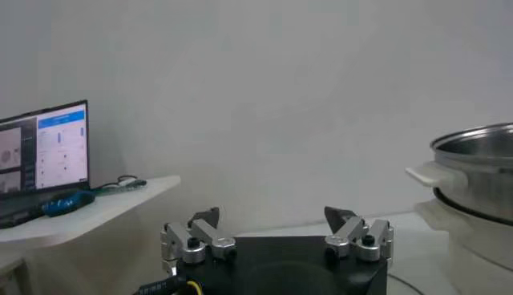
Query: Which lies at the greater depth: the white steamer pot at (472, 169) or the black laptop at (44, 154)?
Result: The black laptop is deeper.
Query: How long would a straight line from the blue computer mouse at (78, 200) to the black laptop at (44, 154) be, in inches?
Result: That's roughly 15.2 inches.
